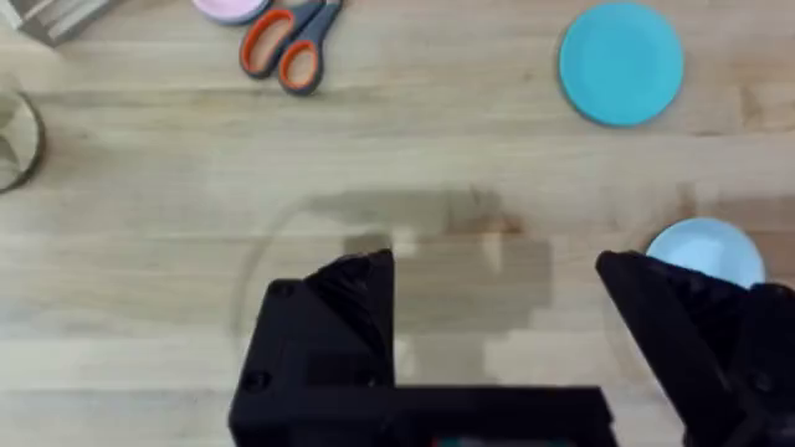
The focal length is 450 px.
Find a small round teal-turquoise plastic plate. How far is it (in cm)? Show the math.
Pixel: (622, 56)
Opposite edges: (559, 64), (683, 64)
Size in pixels = 683 - 559 = 124 px
Real size ~ 11.5 cm
Depth = focal length * real size / size in pixels = 450 * 11.5 / 124 = 41.7 cm
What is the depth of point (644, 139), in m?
0.426
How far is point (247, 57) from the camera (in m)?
0.417
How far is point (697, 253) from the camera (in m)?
0.419
